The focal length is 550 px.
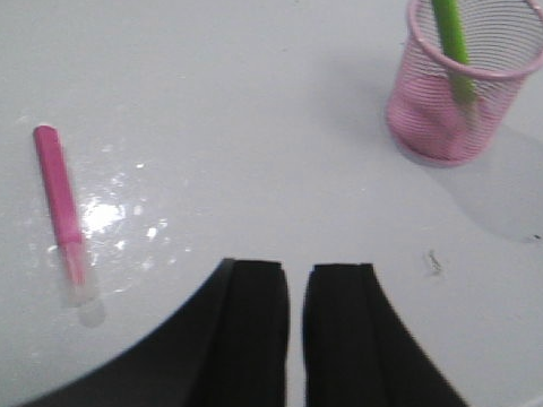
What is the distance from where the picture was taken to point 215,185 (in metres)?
0.383

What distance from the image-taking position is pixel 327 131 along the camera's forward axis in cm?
40.7

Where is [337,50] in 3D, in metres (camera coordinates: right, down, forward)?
(0.054, -0.125, 0.446)

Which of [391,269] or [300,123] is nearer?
[391,269]

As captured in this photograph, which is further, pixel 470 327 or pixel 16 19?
pixel 16 19

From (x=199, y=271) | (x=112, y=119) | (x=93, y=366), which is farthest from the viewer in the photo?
(x=112, y=119)

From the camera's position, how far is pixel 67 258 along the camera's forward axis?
0.353m

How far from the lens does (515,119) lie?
41.5 cm

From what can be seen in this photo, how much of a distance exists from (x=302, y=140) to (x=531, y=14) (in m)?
0.172

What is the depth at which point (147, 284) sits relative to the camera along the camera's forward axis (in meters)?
0.350

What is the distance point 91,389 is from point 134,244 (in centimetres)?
29.6

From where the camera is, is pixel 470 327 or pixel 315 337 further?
pixel 470 327

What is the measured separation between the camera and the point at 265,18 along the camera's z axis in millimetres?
460

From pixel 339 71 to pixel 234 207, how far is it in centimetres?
14.6

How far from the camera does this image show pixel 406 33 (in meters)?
0.456

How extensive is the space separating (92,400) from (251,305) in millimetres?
35

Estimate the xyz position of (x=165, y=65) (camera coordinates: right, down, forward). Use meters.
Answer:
(-0.082, -0.108, 0.433)

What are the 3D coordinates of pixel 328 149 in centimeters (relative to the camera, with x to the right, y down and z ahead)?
(4.1, -3.9, 39.9)

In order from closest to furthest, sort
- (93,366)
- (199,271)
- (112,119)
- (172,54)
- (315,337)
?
(315,337) → (93,366) → (199,271) → (112,119) → (172,54)

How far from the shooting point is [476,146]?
380mm

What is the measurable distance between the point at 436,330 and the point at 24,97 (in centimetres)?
32.9

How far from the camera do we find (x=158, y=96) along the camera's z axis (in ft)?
1.374

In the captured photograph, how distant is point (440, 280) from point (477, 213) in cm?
6.0
